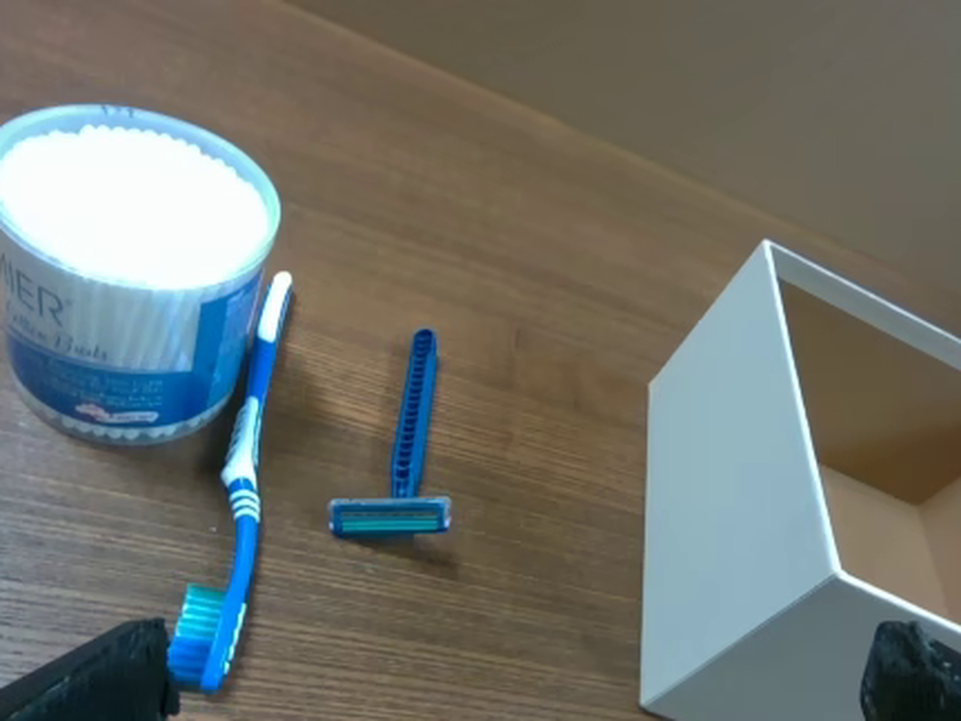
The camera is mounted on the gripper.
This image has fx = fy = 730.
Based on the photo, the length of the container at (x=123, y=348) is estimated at 109 millimeters.
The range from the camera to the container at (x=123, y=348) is 214 millimeters.
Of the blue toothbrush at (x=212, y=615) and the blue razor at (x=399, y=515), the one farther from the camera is the blue razor.
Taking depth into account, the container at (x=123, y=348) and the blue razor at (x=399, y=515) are 104 millimeters apart.
